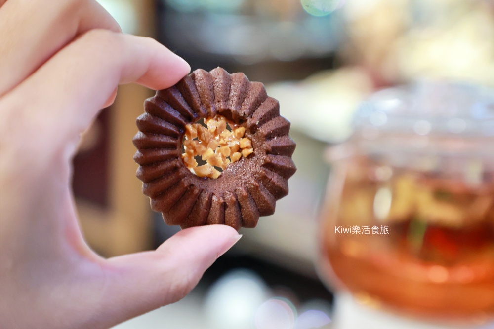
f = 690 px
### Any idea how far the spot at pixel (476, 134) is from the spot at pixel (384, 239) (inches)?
A straight line from the spot at pixel (476, 134) to the spot at pixel (384, 239) would be 2.1 inches long.

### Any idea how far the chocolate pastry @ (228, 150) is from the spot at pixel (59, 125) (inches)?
A straight line from the chocolate pastry @ (228, 150) to the spot at pixel (59, 125) would be 2.1 inches long.

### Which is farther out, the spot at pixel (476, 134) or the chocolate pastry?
Of the two, the spot at pixel (476, 134) and the chocolate pastry, the farther is the spot at pixel (476, 134).

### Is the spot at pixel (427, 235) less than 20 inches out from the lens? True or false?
true

